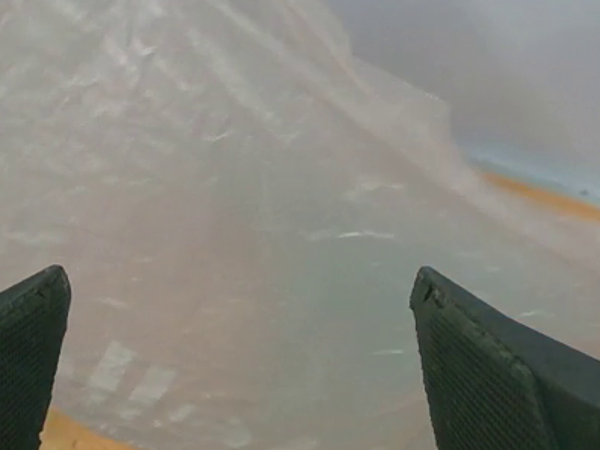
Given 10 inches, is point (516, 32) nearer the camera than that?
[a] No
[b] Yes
a
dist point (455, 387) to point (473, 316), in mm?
14 millimetres
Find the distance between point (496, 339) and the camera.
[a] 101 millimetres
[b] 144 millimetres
a
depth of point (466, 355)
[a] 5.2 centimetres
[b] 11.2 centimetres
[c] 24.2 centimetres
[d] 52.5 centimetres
b
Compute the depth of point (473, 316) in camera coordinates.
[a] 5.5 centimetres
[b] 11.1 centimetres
b
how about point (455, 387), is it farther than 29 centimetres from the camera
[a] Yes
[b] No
b
